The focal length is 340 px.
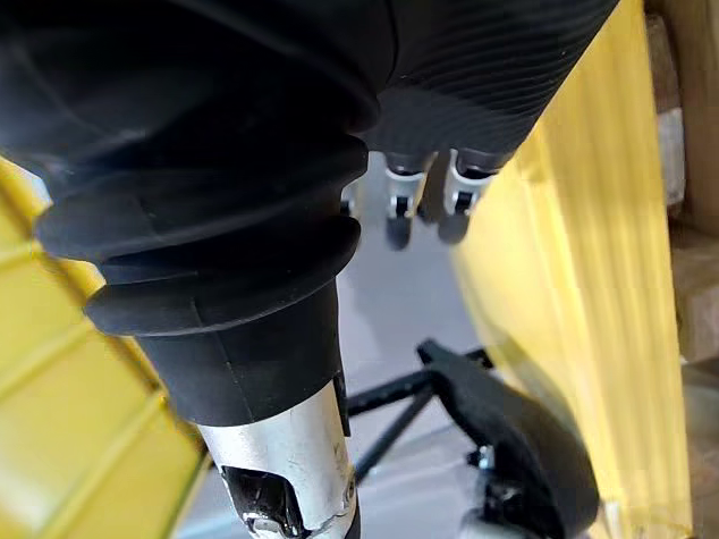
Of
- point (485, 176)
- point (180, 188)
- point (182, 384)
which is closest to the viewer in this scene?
point (180, 188)

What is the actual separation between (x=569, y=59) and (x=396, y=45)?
0.137ft

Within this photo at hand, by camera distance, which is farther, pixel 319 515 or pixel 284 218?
pixel 319 515

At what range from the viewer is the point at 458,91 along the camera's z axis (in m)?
0.079

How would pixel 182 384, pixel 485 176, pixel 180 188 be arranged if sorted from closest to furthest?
pixel 180 188 → pixel 182 384 → pixel 485 176

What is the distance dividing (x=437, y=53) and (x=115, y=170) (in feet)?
0.198

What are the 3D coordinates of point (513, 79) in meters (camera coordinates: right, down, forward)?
(0.034, -0.042, 0.077)

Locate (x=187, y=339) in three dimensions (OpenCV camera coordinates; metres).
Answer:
(-0.036, 0.015, 0.069)

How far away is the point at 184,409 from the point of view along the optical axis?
0.080 m

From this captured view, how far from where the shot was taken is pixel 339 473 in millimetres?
102

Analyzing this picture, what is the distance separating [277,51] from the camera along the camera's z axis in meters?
0.047

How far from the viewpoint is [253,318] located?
0.066 m

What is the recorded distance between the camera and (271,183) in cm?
5.7

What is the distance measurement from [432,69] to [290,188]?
0.039 meters

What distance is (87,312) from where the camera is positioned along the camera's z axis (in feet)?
0.208

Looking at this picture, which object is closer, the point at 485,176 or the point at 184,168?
the point at 184,168

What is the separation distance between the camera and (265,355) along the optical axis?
75 millimetres

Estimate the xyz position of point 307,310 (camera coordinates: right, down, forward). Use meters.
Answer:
(-0.012, 0.009, 0.076)

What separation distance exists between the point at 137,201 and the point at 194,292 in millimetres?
18

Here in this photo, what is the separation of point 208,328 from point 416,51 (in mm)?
65

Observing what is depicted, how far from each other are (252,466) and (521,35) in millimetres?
116

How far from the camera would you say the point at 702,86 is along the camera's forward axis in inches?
12.81

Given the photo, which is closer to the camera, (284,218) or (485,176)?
(284,218)
